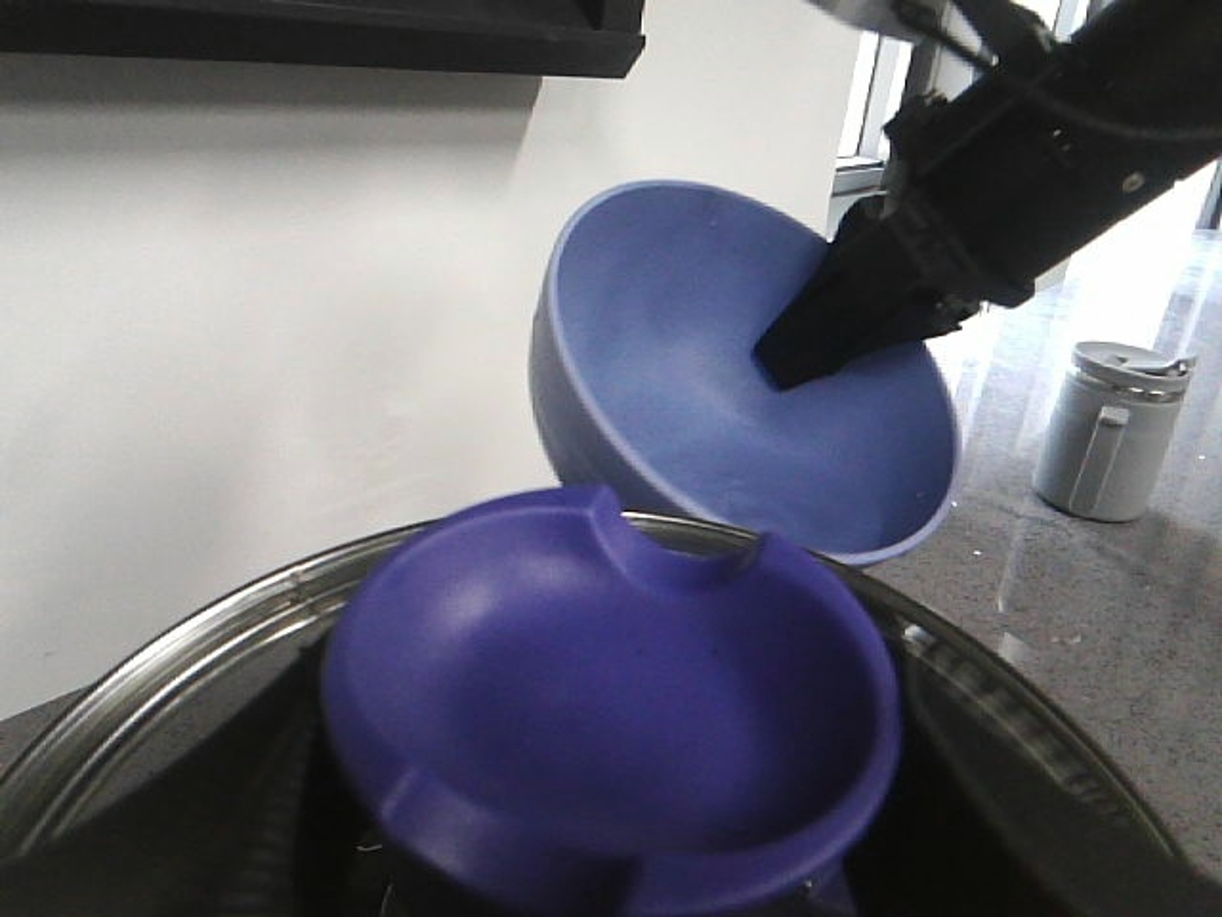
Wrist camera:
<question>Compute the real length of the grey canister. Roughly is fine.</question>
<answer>14 cm</answer>
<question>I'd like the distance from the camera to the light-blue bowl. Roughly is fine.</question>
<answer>34 cm</answer>
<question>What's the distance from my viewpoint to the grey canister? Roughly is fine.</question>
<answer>70 cm</answer>
